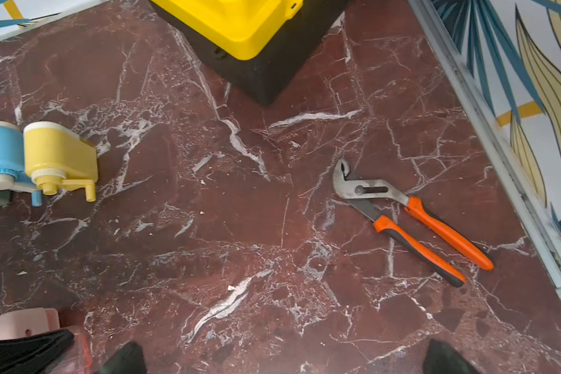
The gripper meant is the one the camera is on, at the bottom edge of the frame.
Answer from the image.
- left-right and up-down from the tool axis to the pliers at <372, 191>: right: 0.11 metres; down: 0.09 metres
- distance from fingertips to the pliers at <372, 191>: 0.31 metres
